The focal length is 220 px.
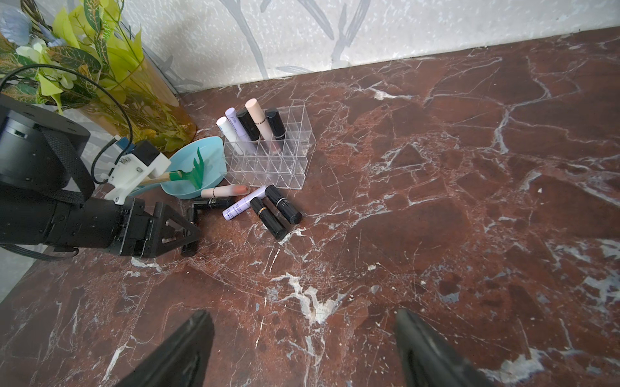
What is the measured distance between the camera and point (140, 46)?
44.1cm

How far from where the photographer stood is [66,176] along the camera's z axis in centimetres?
22.2

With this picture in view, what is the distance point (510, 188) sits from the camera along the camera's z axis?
24.8 centimetres

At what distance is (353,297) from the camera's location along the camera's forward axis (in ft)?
0.80

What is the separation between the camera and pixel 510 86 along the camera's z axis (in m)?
0.32

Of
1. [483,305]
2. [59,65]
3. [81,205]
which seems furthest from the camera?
[59,65]

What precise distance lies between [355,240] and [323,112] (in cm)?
25.5

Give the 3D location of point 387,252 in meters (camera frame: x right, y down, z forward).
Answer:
(0.100, 0.063, 0.255)

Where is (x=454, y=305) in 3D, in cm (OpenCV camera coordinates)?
(14.7, 10.0, 21.1)

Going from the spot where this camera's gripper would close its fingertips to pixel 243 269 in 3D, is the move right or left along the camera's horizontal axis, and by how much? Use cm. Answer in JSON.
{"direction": "left", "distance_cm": 8.3}

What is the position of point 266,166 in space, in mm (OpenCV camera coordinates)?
(-64, -46, 381)

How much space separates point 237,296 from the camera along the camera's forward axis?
0.29 metres

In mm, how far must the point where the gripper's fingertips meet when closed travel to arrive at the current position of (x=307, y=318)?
171

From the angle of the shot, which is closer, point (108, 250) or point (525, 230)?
point (525, 230)

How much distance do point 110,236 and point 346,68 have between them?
1.628ft

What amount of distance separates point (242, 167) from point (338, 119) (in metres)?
0.20

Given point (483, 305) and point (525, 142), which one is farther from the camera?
point (525, 142)

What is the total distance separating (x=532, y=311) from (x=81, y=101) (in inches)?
26.88

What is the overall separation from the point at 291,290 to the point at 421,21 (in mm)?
502

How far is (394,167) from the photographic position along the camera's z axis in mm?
311

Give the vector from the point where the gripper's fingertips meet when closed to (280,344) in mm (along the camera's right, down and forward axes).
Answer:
(-25, 104, 147)

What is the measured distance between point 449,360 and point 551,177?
29.7 centimetres

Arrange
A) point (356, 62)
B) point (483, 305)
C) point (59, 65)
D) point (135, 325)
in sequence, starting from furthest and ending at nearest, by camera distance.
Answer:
point (356, 62), point (59, 65), point (135, 325), point (483, 305)

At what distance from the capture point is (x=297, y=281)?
0.27m

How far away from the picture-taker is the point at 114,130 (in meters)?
0.46

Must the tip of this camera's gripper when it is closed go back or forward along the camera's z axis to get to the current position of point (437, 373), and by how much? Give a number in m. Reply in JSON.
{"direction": "back", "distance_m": 0.026}

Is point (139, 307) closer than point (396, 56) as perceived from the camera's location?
Yes
